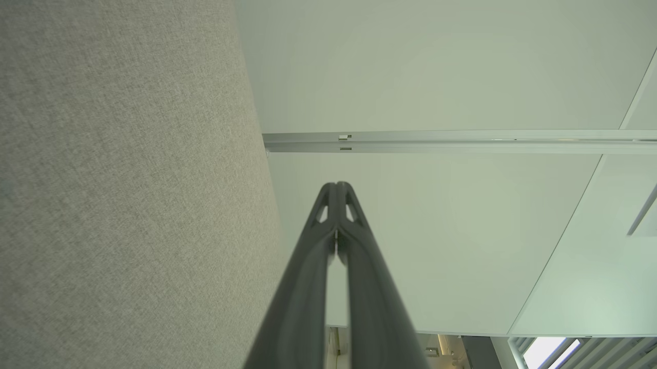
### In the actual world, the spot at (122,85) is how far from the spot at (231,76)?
approximately 6.0 in

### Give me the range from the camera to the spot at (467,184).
approximately 28.8 in

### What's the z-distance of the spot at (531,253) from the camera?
approximately 33.5 in

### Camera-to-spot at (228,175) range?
approximately 11.2 in

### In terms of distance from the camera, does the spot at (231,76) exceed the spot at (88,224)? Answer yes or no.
yes

